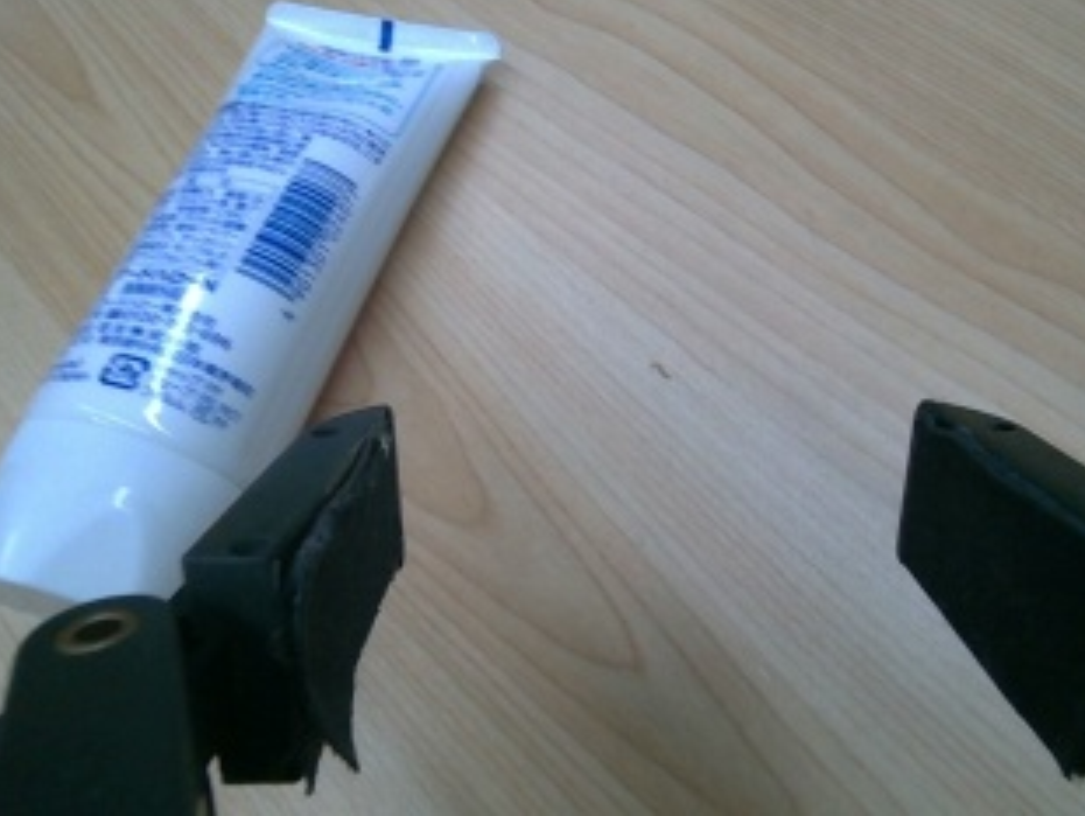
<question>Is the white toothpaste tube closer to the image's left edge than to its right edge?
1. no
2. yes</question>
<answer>2.</answer>
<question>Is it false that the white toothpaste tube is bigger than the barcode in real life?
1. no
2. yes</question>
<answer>1.</answer>
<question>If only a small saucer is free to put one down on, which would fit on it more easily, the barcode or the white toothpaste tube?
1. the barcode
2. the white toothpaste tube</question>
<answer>1.</answer>
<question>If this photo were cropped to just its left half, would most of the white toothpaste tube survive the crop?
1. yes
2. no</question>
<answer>1.</answer>
